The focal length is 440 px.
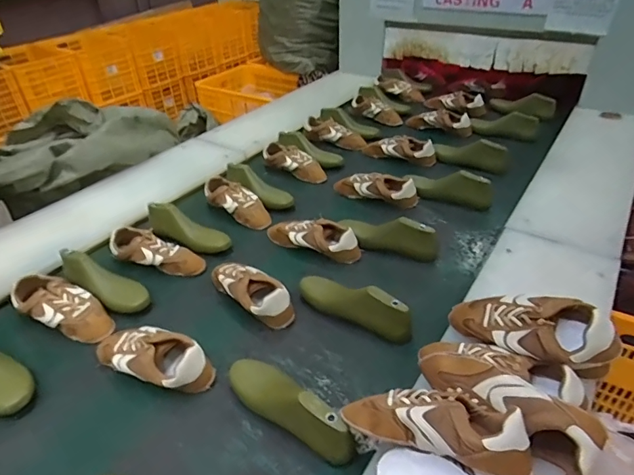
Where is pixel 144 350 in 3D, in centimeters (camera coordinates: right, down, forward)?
(-29.6, 19.3, 75.0)

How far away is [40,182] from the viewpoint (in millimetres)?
1217

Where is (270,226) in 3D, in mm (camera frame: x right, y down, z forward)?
(-123, -29, 1162)

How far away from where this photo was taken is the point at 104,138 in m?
1.31

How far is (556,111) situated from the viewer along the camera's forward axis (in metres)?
1.78

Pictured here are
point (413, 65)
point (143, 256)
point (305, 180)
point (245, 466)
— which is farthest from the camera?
point (413, 65)

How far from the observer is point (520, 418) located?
554 mm

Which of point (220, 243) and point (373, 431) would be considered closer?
point (373, 431)

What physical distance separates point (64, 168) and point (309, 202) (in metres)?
0.71

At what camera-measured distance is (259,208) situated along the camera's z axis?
1.19 metres

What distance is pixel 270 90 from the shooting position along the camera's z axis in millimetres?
2443

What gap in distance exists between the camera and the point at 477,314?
74.0 centimetres

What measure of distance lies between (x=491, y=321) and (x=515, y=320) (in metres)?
0.04

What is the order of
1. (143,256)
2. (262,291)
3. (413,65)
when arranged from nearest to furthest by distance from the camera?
(262,291)
(143,256)
(413,65)

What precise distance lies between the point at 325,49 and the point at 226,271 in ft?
5.34

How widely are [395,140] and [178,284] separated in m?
0.86

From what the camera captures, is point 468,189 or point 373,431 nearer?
point 373,431

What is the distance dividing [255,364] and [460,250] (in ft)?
1.98

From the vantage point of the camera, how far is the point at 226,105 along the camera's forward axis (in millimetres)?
2173

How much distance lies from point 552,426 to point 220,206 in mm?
917

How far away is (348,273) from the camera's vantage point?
1.05 metres

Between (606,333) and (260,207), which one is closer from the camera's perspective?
(606,333)

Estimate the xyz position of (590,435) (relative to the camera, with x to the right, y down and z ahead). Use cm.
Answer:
(35.3, 25.6, 56.4)
